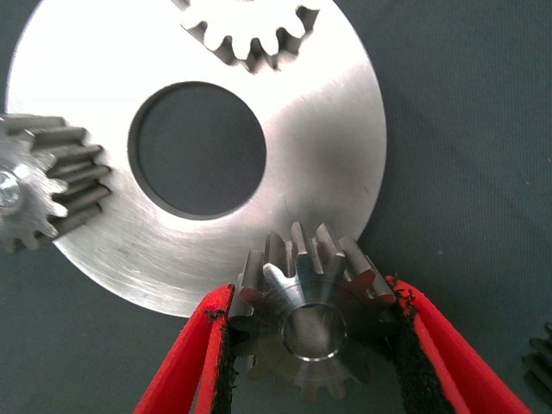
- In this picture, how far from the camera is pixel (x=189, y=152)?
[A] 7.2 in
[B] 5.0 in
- B
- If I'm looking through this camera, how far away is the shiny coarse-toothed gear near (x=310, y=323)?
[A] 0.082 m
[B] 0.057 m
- A
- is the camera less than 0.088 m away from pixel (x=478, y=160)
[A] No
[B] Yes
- A
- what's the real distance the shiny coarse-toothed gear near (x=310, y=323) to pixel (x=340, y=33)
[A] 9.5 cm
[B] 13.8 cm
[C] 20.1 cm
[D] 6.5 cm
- A
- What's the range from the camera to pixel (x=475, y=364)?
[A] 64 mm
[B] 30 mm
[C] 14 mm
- A
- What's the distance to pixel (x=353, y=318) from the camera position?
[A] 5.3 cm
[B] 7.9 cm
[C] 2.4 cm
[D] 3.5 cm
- B
